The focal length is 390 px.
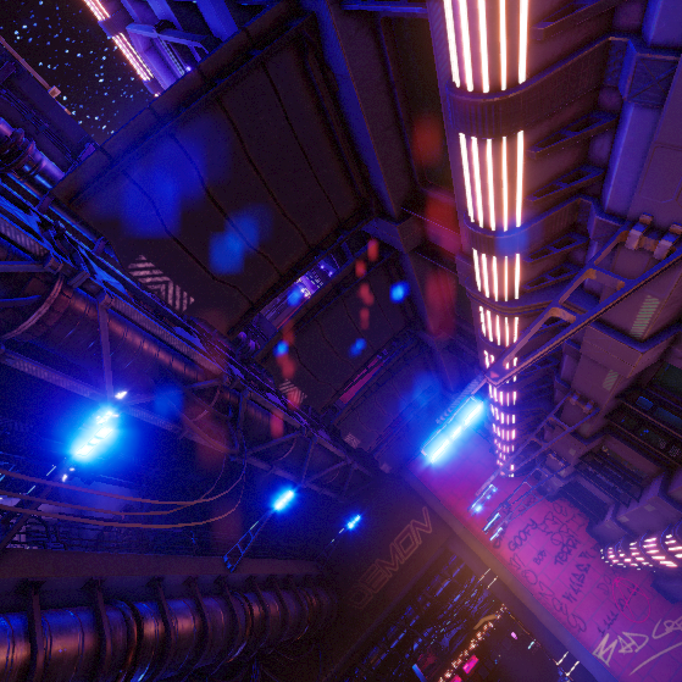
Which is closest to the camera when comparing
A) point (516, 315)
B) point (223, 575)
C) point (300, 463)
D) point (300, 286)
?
point (516, 315)

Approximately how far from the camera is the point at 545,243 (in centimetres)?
544

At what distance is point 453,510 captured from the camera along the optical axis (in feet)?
62.0

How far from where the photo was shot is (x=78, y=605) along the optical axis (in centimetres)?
943

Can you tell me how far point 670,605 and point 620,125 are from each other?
18.8m

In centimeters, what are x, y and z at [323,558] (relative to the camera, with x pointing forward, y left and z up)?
(2189, 96, -1182)

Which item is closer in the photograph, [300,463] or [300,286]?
[300,463]

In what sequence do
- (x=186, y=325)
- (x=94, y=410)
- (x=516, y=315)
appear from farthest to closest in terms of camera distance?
(x=94, y=410)
(x=186, y=325)
(x=516, y=315)

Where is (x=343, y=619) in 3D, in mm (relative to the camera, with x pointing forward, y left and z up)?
(20077, -93, -13793)

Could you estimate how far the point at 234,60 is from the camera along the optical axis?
17.3 feet

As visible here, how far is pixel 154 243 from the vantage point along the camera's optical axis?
602cm

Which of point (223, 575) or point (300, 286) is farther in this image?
point (300, 286)

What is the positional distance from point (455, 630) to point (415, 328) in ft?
168

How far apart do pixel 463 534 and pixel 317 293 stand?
14.7 meters

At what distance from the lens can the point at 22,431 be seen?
1305 centimetres

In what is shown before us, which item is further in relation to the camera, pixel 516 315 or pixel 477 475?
pixel 477 475

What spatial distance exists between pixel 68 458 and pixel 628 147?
32.5 ft

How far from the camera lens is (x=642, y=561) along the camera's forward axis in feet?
39.4

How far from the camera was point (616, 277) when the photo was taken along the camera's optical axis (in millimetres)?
3883

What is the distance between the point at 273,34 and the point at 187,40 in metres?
3.92

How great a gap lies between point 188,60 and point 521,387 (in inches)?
424

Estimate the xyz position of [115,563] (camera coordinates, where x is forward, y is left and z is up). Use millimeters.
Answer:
(9869, 5649, -5522)

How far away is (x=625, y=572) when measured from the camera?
1592 cm
